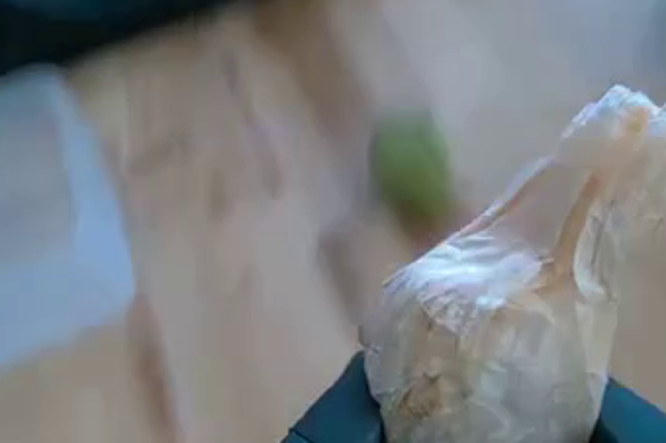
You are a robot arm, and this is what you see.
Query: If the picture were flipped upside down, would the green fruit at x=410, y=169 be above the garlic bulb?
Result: no
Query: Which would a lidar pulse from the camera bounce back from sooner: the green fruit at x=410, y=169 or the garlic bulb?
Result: the garlic bulb
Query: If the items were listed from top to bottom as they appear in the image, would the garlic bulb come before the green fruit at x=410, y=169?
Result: no
